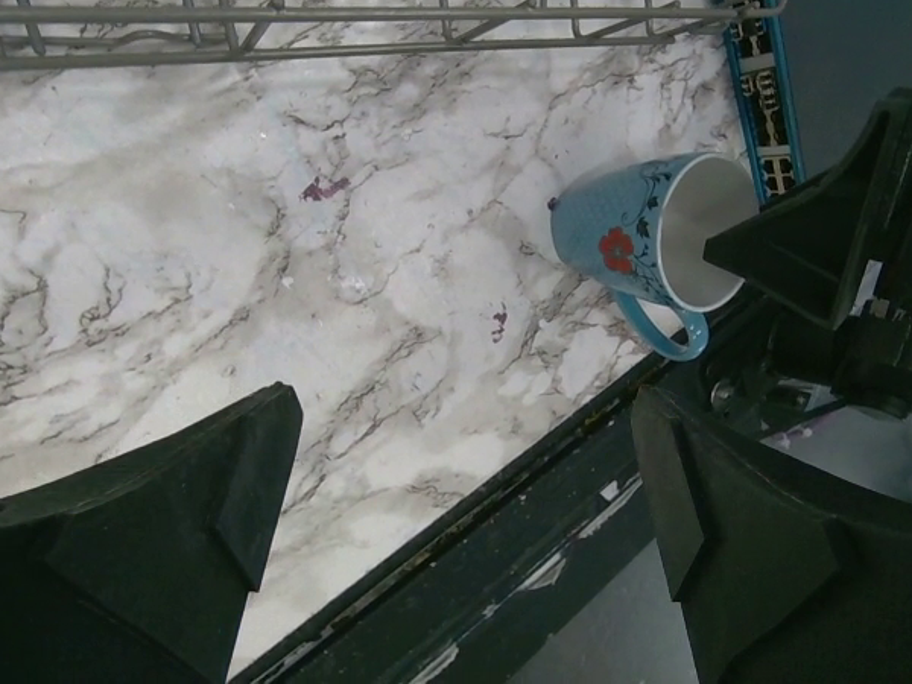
Input: From the camera's view, to sweep the blue mug near (633,227) away from the gripper, do you sweep to the right?
Output: yes
Input: Pushing the rack near (76,11) from its left side in the image, would it travel toward the middle or the edge of the photo?
Output: the middle
Input: When packing items in order from the camera's right side to its left side, would the gripper be packed after the blue mug near (633,227)?
Output: yes
